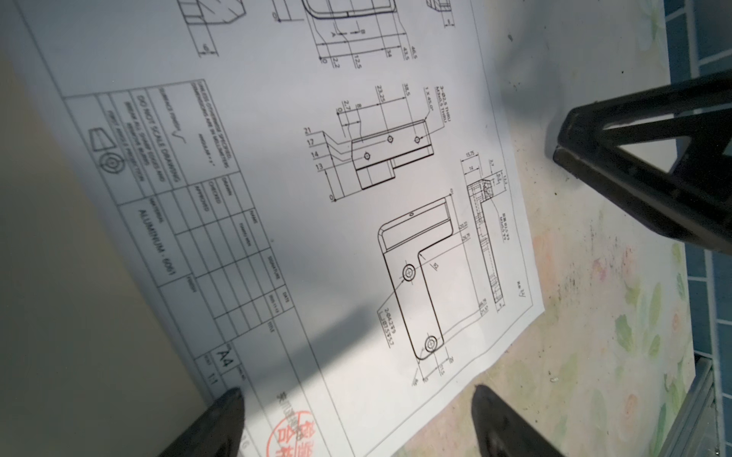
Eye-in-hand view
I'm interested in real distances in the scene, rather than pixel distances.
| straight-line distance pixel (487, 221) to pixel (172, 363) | 16.9 cm |
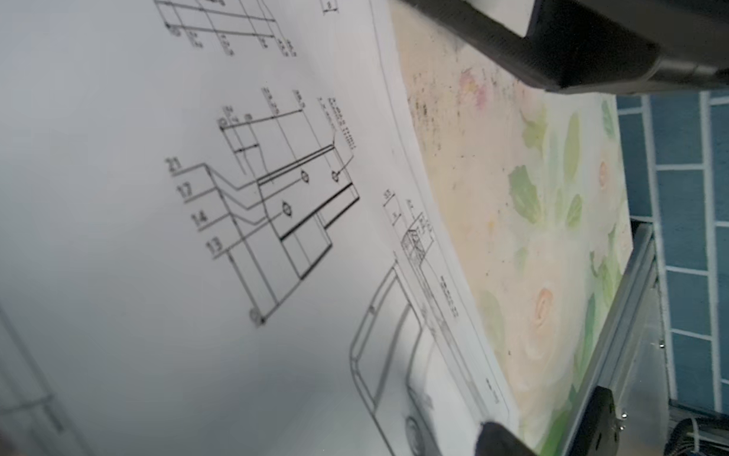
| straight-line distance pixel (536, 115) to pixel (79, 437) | 28.4 cm |
